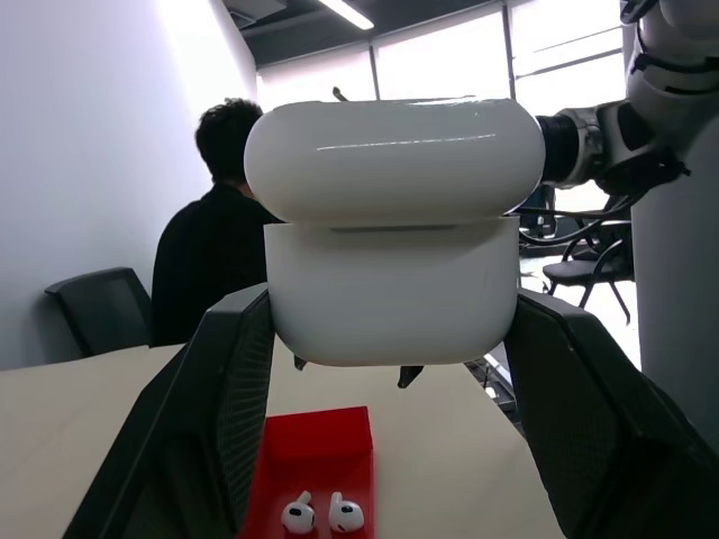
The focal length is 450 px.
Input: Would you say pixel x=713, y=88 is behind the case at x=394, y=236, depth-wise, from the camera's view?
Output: Yes
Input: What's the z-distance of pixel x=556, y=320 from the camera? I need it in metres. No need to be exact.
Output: 0.08m
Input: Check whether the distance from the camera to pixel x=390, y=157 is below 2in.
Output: No
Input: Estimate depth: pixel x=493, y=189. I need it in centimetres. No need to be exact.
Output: 7cm
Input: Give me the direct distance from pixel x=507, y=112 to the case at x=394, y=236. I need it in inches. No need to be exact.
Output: 1in
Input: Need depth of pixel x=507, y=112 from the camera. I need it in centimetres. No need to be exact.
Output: 7cm
